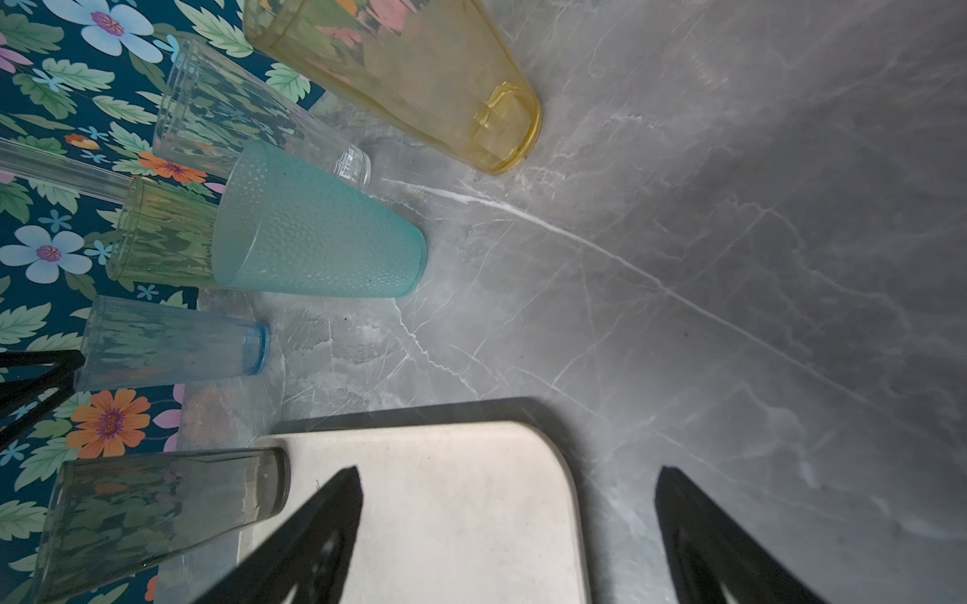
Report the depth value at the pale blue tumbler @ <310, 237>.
19 centimetres
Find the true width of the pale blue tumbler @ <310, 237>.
7 centimetres
